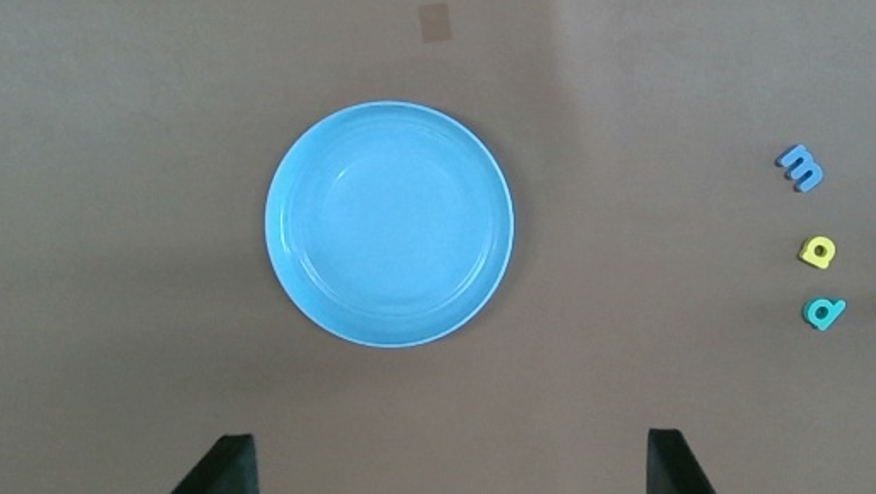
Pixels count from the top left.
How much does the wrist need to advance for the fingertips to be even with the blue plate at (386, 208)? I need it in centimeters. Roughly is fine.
38 centimeters

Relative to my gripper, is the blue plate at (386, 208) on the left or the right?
left

